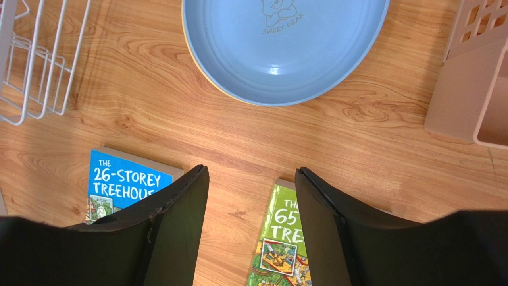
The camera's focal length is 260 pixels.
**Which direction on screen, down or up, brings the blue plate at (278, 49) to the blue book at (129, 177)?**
Down.

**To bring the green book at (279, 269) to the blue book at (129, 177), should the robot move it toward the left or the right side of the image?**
Left.

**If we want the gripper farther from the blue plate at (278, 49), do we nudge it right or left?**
Left.

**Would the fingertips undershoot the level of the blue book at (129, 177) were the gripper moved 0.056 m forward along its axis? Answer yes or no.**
Yes.

